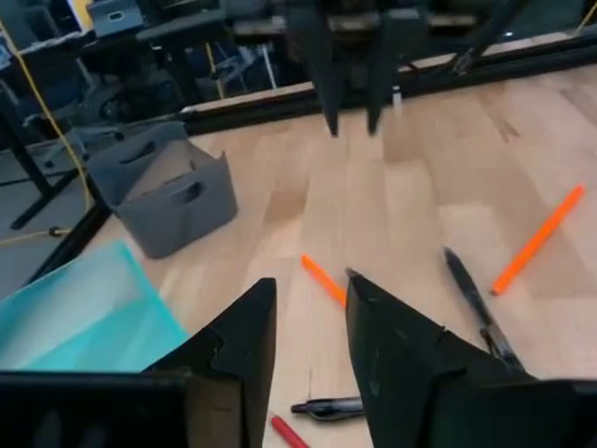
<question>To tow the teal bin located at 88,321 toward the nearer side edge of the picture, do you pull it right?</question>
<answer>no</answer>
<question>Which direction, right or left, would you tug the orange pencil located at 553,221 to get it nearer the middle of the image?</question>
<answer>left</answer>
